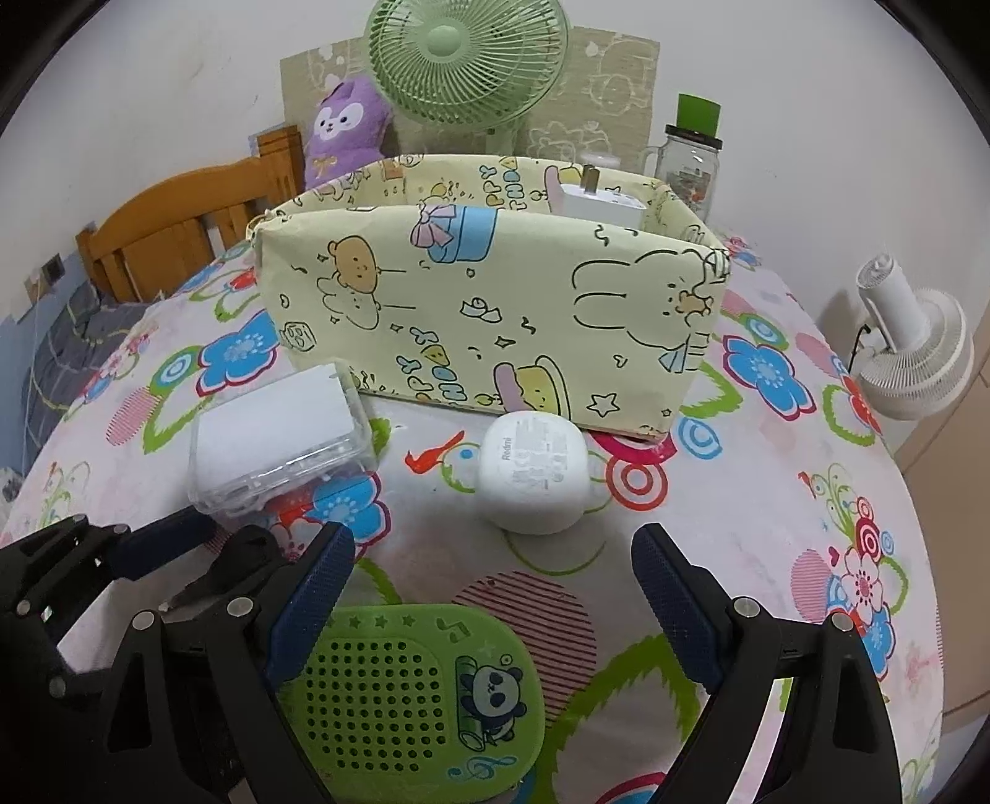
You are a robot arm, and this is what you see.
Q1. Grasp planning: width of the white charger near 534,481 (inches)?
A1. 1.6

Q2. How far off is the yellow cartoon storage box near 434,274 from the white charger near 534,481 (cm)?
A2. 8.2

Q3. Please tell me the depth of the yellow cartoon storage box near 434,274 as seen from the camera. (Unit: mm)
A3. 127

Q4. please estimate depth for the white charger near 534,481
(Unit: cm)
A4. 13.7

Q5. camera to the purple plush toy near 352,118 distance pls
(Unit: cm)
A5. 37.6

